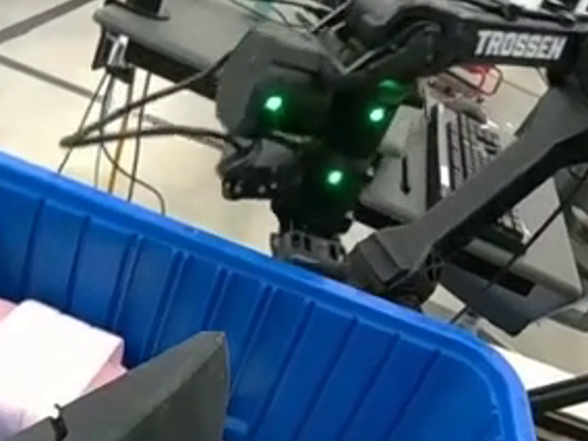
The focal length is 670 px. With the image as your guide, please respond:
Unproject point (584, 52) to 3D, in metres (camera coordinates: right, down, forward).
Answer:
(0.247, -0.143, 0.551)

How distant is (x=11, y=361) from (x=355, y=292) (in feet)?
0.738

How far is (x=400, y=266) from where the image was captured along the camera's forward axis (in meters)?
0.608

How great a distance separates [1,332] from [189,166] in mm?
2261

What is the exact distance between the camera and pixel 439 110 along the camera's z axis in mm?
1230

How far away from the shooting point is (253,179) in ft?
1.699

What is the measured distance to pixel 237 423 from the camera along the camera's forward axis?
0.513 meters

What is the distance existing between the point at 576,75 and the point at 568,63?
0.019 metres

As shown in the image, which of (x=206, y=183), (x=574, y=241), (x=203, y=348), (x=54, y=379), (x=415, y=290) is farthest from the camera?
(x=206, y=183)

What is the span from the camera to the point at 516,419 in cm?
41.6

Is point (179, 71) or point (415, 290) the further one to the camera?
point (179, 71)

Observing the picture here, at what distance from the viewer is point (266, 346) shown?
0.485 m

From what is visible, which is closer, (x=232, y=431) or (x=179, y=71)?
(x=232, y=431)

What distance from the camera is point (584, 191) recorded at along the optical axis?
1.843m

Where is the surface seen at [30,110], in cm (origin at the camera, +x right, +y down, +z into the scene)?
(-97.8, -40.8, 263.3)

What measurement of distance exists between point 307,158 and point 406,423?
0.213 metres

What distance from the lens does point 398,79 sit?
1.577ft

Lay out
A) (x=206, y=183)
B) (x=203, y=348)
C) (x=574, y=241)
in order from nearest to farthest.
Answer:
1. (x=203, y=348)
2. (x=574, y=241)
3. (x=206, y=183)

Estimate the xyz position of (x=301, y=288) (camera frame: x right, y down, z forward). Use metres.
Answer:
(0.006, 0.048, 0.467)

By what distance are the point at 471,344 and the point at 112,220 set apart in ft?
0.862

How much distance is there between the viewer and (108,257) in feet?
1.548

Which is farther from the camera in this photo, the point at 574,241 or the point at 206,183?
the point at 206,183

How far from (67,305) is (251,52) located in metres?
0.220
